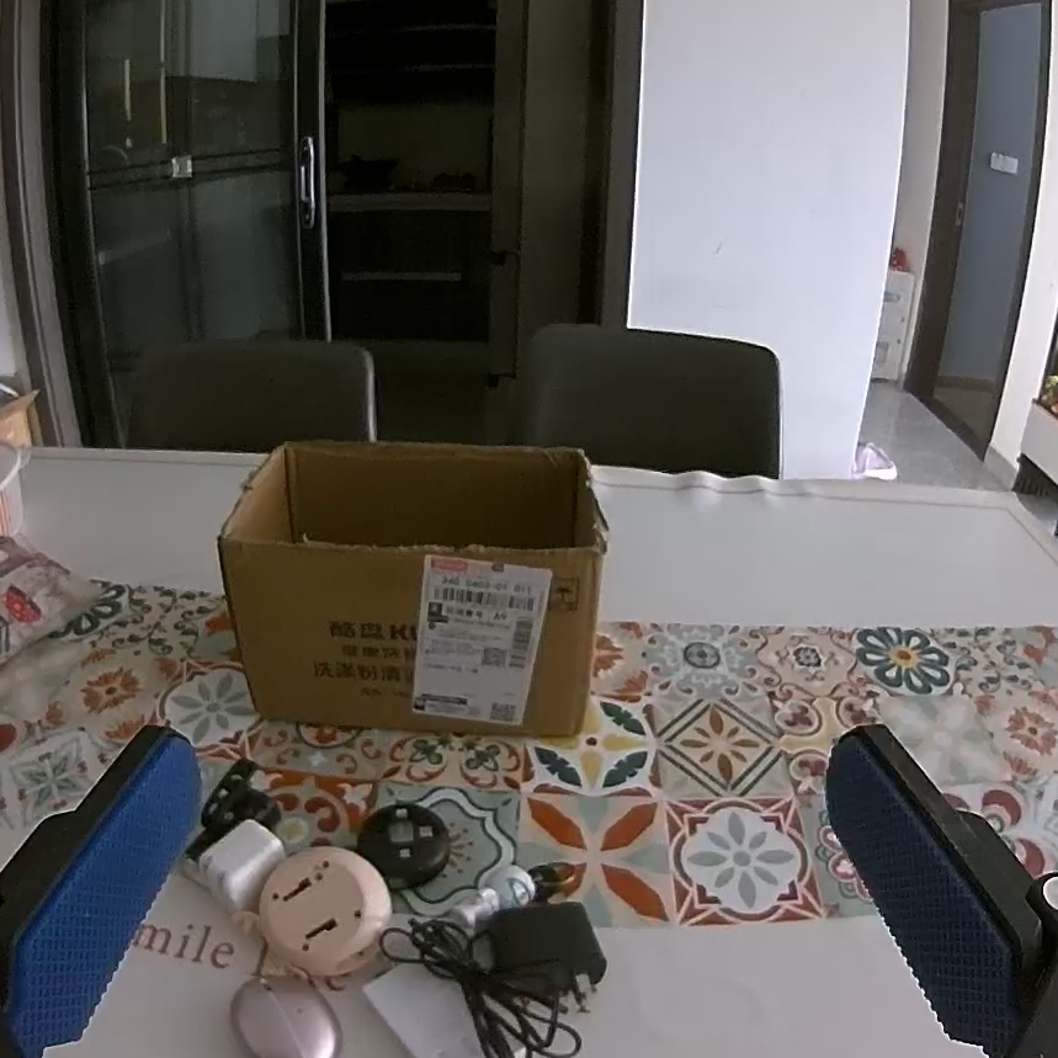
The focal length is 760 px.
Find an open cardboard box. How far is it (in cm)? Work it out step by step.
Position in the image: (416, 585)
Opposite edges: (221, 578), (600, 596)
Size in the image = sqrt((600 - 221)^2 + (596 - 578)^2) = 379 px
True size: about 23.3 cm
Depth = focal length * true size / size in the image = 760 * 23.3 / 379 = 46.7 cm
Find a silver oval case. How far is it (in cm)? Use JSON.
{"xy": [286, 1030], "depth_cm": 28.6}
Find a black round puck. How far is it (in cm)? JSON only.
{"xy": [404, 844], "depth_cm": 39.7}
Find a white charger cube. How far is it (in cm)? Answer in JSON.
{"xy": [238, 860], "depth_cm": 35.7}
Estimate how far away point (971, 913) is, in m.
0.065
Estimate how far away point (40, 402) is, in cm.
180.5
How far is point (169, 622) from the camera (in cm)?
60.8
